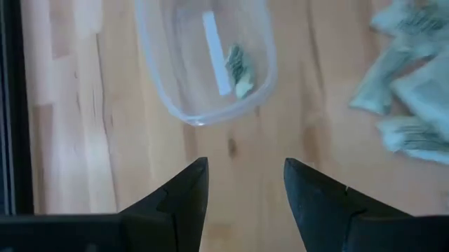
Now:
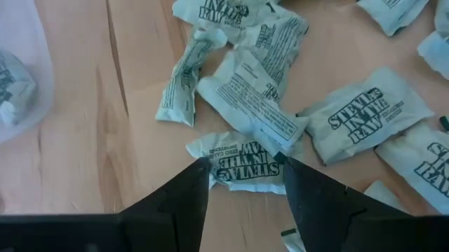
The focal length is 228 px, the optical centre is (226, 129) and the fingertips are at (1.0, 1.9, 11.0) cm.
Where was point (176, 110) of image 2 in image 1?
[369, 101]
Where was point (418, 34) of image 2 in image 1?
out of view
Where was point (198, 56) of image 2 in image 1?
[399, 63]
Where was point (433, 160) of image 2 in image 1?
out of view
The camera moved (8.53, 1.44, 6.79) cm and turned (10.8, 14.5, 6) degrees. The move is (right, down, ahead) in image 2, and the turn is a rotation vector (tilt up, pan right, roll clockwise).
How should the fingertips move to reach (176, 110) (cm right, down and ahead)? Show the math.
Same point in image 1: (369, 101)
Lens distortion: small
Without the rotation = (369, 101) rotated by (-10.8, -14.5, -6) degrees = (296, 135)
Shift in x = 296 - 176 = 120 px
Pixels from centre = 296 - 226 = 70 px
Depth = (focal length * move right - pixels from centre * move ahead) / shift = (228 * 8.53 - 70 * 6.79) / 120 = (1944.84 - 475.3) / 120 = 1469.54 / 120 = 12.2 cm
Right of the camera = (x - centre x) * depth / focal length = (176 - 226) * 12.2 / 228 = -2.7 cm
Down from the camera = (y - centre y) * depth / focal length = (110 - 129) * 12.2 / 228 = -1.0 cm
From the fingertips = (right, down, depth) - fingertips = (-2.7, -1.0, 12.2) - (1.0, 1.9, 11.0) = (-3.7, -2.9, 1.2) cm
If I closed now, would that point be between the fingertips? no
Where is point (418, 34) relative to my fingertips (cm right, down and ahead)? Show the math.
Same point in image 1: out of view, so can't triangulate
Estimated depth ~ 11.8 cm
Right of the camera ~ 10.1 cm
Down from the camera ~ -5.0 cm
From the fingertips = (right, down, depth) - fingertips = (10.1, -5.0, 11.8) - (1.0, 1.9, 11.0) = (9.1, -6.9, 0.8) cm
If I closed now, would that point be between the fingertips? no
